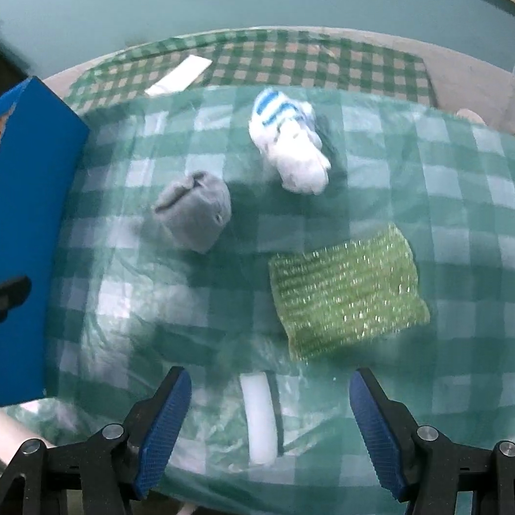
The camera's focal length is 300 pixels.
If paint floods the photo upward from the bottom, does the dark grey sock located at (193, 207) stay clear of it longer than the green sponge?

yes

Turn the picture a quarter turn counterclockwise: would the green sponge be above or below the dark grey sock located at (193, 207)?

above

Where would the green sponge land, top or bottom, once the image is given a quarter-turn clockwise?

bottom

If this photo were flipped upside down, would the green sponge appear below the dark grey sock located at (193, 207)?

no

